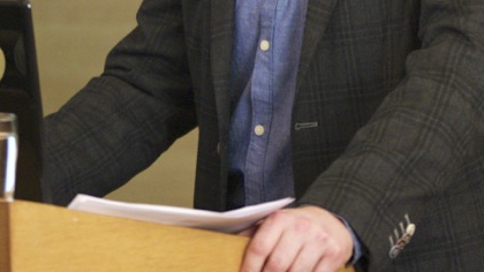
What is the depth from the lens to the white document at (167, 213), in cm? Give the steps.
Opposite edges: (68, 205), (285, 208)
True span across the line of sight ~ 19.2 cm
Span in pixels = sqrt((285 - 68)**2 + (208 - 205)**2) = 217 px
Focal length ~ 4360 px
Depth = focal length * true span / span in pixels = 4360 * 19.2 / 217 = 385.8 cm
